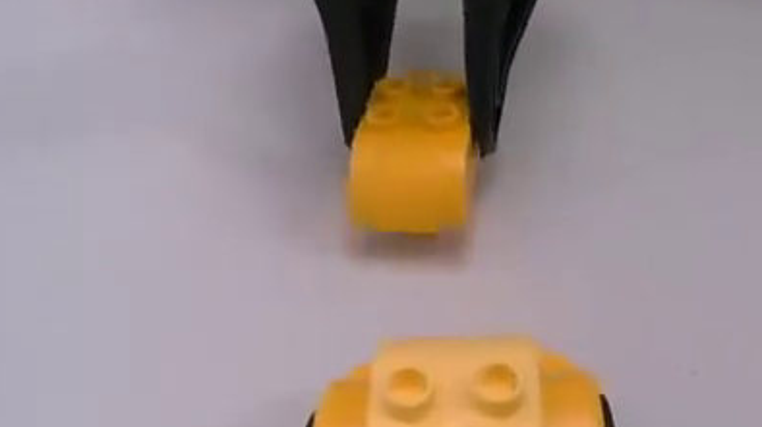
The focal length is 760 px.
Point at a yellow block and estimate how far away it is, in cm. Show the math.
Pixel: (412, 153)
Edges: (353, 148), (475, 158)
Size in pixels = √((475 − 353)² + (158 − 148)²) = 122 px
Actual size ≈ 3.3 cm
Distance = focal length × actual size ÷ size in pixels = 760 × 3.3 ÷ 122 = 20.6 cm
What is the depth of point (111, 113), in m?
0.277
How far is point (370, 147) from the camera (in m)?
0.206
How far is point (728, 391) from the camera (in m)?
0.185
